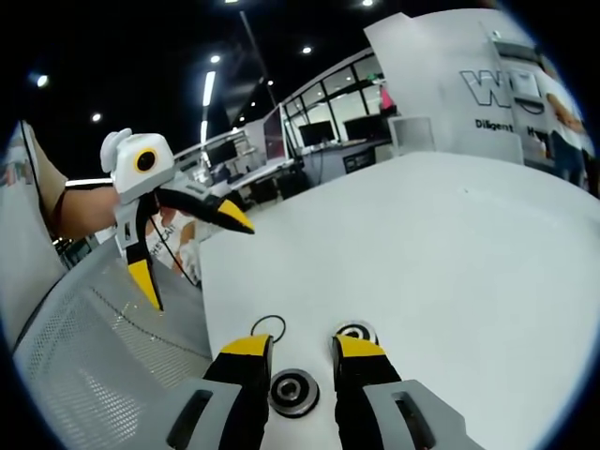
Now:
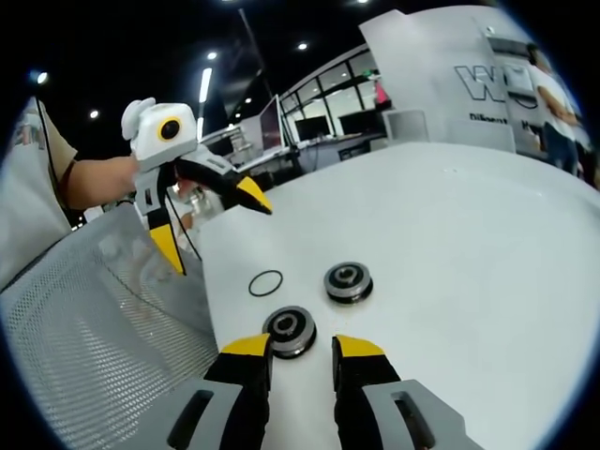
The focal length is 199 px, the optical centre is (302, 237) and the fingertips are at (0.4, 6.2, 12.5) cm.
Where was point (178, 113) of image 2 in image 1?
[153, 144]
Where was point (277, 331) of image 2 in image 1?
[280, 396]
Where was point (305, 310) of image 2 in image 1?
[306, 374]
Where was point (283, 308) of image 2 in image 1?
[285, 371]
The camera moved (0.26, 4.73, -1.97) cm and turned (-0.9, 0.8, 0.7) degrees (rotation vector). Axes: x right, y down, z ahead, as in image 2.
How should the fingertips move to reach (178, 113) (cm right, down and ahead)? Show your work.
Match in image 1: (153, 144)
Lens distortion: too large to triangulate
Estimated depth ~ 14.4 cm
Right of the camera ~ -12.6 cm
Down from the camera ~ -12.6 cm
From the fingertips = (right, down, depth) - fingertips = (-12.6, -12.6, 14.4) - (0.4, 6.2, 12.5) = (-13.0, -18.8, 1.9) cm
Is that point where the fingertips would close? no
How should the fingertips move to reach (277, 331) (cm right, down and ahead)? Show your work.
Match in image 1: (280, 396)
Lens distortion: too large to triangulate
Estimated depth ~ 13.5 cm
Right of the camera ~ -1.9 cm
Down from the camera ~ 7.0 cm
From the fingertips = (right, down, depth) - fingertips = (-1.9, 7.0, 13.5) - (0.4, 6.2, 12.5) = (-2.3, 0.8, 1.0) cm
Is that point where the fingertips would close? maybe
